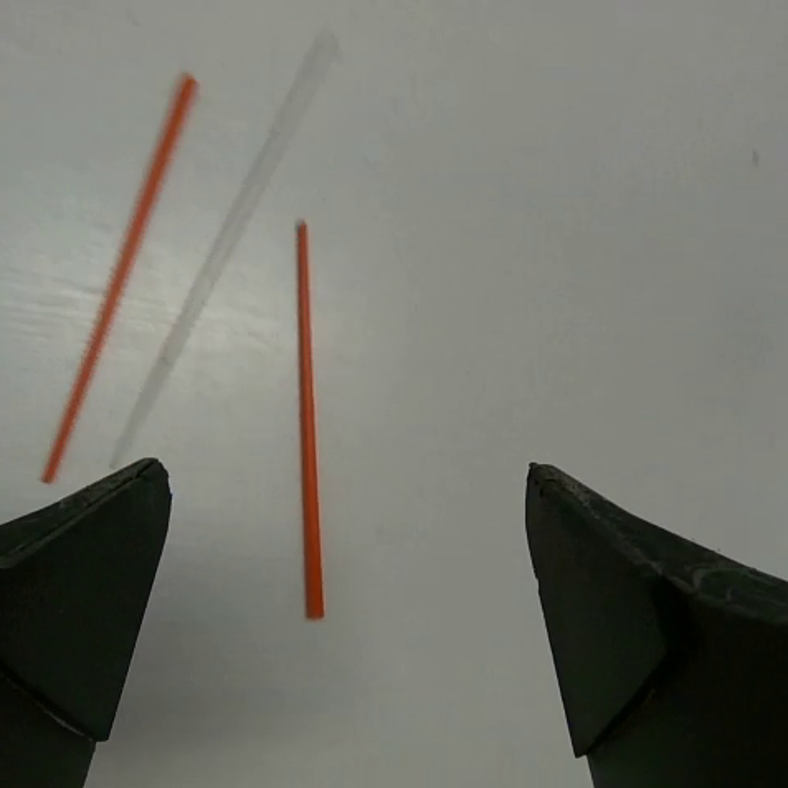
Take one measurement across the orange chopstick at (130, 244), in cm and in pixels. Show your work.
Physical size ≈ 19.1 cm
Opposite edges: (46, 481), (191, 76)
Apparent size = √((191 - 46)² + (481 - 76)²) = 430 px
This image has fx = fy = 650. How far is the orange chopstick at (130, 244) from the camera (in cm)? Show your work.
Depth = focal length × physical size / apparent size = 650 × 19.1 / 430 = 28.9 cm
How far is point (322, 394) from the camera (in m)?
0.314
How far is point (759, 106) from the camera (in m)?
0.451
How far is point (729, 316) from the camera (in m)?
0.429
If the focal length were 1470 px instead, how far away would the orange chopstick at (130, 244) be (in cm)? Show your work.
Depth = focal length × physical size / apparent size = 1470 × 19.1 / 430 = 65.3 cm
